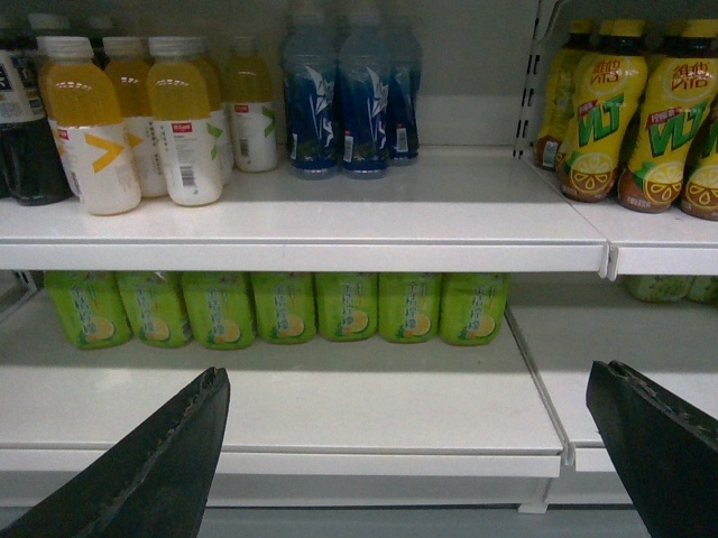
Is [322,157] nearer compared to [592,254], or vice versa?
[592,254]

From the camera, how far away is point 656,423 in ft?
0.260

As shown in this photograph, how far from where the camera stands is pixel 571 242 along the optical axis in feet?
1.557

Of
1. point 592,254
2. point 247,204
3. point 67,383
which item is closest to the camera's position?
point 592,254

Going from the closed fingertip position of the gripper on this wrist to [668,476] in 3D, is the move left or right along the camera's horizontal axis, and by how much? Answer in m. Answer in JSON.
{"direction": "right", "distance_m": 0.044}

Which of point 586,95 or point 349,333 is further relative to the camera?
point 349,333

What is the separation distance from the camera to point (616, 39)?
49.9 cm

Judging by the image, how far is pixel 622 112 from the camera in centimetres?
51.1

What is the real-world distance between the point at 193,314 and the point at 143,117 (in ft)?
0.942

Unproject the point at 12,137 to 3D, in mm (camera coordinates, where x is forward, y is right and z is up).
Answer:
(511, -407, 158)

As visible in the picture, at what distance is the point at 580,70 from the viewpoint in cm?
54.3

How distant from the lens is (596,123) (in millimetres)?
525

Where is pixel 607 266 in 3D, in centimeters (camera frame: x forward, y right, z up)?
(47.9, 25.8, 0.9)

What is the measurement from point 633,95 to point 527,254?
225 mm

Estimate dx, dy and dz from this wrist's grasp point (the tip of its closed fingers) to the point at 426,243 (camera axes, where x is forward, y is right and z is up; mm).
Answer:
(375, 55, 56)

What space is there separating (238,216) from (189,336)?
11.29 inches

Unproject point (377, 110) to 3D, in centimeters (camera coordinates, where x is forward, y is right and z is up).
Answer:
(60.8, 1.4, 22.4)

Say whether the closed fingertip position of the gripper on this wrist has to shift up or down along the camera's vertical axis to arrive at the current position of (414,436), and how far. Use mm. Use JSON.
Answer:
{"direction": "down", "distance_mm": 187}

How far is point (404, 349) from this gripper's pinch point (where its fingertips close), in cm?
62.2

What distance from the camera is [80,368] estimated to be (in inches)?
26.60

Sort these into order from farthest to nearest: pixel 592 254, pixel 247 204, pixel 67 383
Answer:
pixel 67 383
pixel 247 204
pixel 592 254

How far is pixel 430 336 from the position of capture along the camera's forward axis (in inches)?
28.65

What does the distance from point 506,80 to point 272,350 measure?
22.39 inches

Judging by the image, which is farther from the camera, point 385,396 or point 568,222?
point 385,396

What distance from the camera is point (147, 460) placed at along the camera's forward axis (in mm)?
69

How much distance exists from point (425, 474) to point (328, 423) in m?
0.141

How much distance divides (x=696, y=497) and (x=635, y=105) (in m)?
0.557
